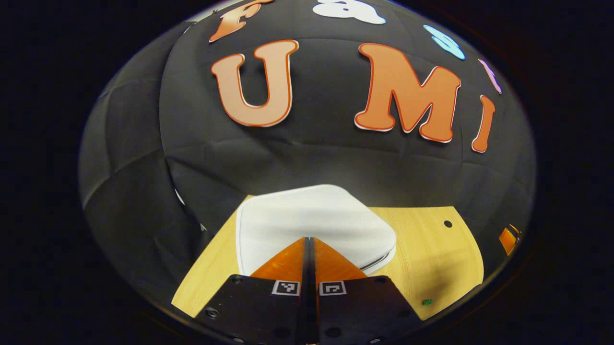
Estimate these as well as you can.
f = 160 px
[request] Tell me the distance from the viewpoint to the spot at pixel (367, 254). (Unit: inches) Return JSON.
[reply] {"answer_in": 6.3}
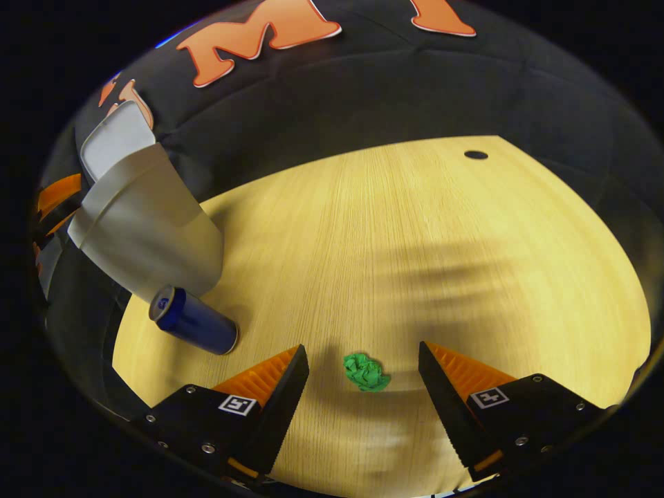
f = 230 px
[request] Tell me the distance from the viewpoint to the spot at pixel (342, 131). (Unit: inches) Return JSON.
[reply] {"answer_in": 19.5}
